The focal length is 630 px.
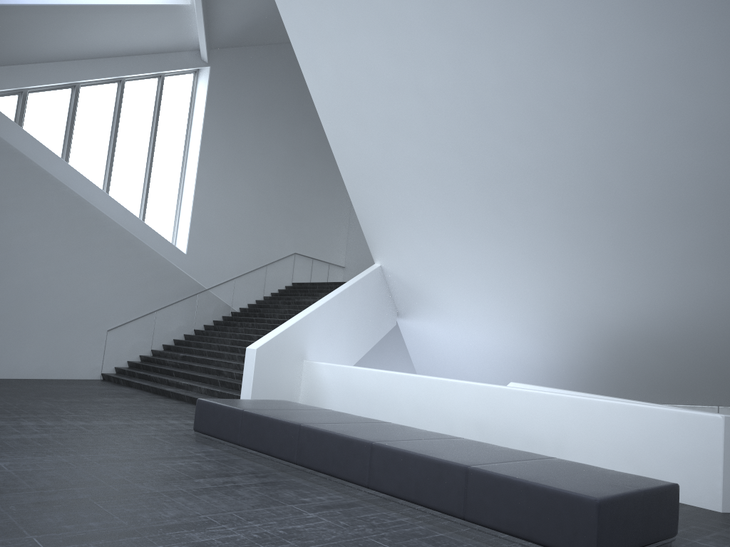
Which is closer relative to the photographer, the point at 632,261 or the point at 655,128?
the point at 655,128

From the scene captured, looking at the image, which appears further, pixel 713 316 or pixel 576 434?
pixel 713 316

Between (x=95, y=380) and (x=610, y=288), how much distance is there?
1232cm

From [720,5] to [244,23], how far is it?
1527cm

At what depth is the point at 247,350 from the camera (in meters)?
11.6

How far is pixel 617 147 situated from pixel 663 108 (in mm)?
983

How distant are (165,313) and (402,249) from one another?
7.37m

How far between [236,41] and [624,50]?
15.0 metres

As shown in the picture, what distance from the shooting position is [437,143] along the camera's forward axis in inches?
456

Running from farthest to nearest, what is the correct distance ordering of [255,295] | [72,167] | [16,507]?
1. [255,295]
2. [72,167]
3. [16,507]

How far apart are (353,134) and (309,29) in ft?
7.70

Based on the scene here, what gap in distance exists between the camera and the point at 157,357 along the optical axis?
1724 cm

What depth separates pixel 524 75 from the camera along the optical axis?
29.7ft

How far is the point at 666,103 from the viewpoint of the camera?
25.7ft

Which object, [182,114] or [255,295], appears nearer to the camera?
[182,114]

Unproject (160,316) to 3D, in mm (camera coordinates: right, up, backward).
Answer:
(-5828, -1226, -17977)

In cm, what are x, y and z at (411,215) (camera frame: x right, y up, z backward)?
(103, 129, -1401)

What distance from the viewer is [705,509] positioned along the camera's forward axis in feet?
23.8

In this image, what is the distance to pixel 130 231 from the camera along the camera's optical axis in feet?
55.9

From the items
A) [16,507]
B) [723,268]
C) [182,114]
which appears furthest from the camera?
[182,114]

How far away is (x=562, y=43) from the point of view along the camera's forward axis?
8.26 meters

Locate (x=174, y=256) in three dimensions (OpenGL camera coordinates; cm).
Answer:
(-554, 49, -1838)

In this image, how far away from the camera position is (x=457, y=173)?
38.7 ft
